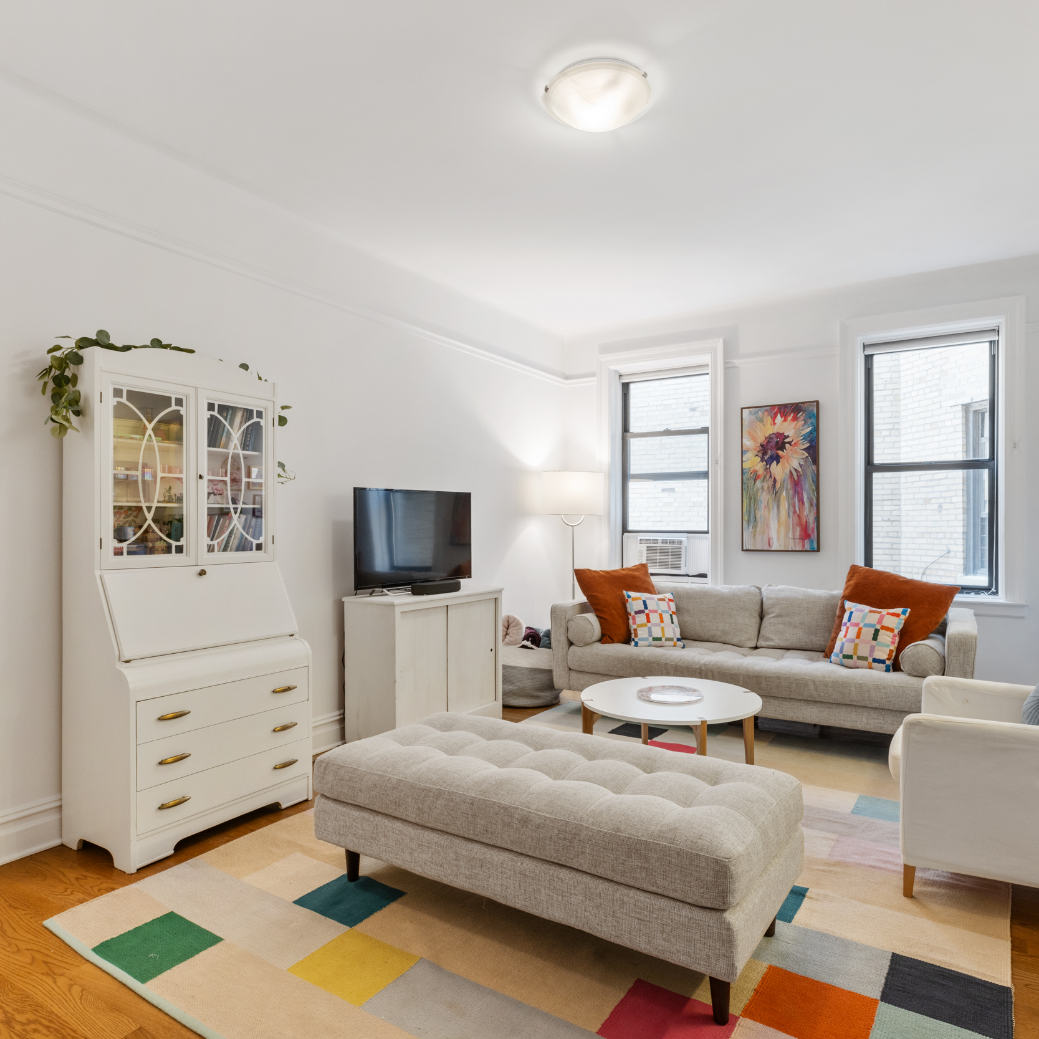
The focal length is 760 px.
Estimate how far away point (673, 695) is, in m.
3.287
